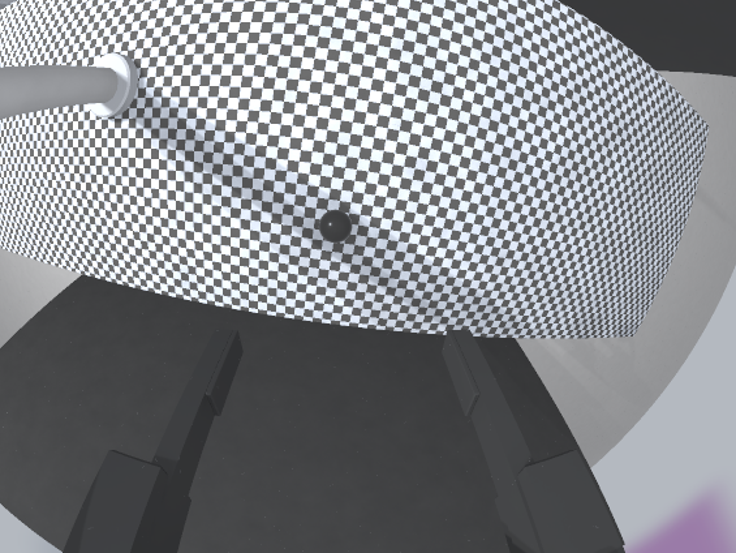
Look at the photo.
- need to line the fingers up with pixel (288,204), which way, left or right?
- Left
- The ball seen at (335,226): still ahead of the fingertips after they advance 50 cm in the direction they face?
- No
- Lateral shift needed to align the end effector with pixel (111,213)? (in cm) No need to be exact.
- 35 cm left
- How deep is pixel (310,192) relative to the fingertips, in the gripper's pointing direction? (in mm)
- 274 mm
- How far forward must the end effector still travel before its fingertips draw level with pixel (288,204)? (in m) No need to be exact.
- 0.27 m
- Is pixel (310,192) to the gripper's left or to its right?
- Left
